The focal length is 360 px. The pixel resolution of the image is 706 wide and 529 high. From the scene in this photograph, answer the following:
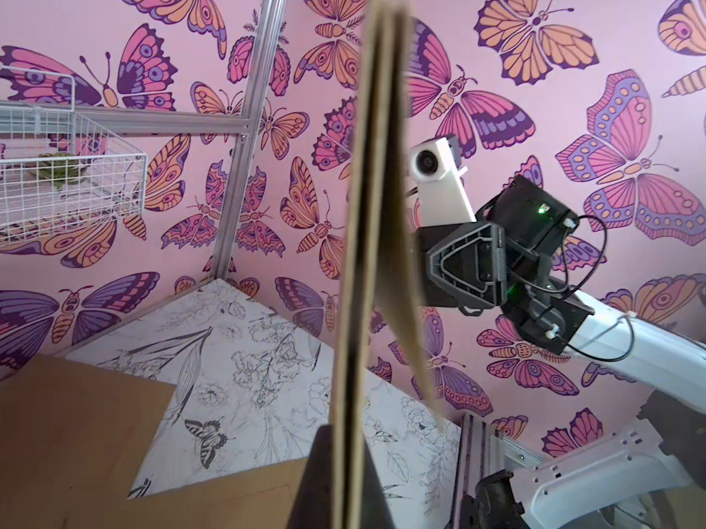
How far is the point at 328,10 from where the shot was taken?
72.5 centimetres

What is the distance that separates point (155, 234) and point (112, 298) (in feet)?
0.475

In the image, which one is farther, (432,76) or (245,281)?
(245,281)

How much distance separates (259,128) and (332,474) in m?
0.890

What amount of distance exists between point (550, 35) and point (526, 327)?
516 millimetres

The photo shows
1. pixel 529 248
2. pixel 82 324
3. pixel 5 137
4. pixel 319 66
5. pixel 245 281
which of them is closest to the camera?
pixel 529 248

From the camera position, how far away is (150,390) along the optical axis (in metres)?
0.630

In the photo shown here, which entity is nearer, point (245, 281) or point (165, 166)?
point (165, 166)

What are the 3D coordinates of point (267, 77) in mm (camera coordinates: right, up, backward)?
(-202, 410, -808)

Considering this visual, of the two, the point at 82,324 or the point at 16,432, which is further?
the point at 82,324

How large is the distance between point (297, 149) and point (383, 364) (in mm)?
541

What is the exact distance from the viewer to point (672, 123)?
0.589 meters

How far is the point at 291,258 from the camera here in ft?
3.042

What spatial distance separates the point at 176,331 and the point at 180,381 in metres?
0.131

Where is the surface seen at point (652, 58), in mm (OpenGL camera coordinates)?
(479, 311, -574)

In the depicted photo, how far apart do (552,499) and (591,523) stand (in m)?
0.348

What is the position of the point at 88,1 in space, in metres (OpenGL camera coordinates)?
(-0.364, 0.340, -0.462)

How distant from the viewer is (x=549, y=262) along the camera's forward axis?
1.229 ft

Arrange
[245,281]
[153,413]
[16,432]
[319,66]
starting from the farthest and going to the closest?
[245,281] → [319,66] → [153,413] → [16,432]

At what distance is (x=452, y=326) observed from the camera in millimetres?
825

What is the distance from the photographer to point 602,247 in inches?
26.28

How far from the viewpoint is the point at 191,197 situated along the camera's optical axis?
2.632ft

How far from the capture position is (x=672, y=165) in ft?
1.988
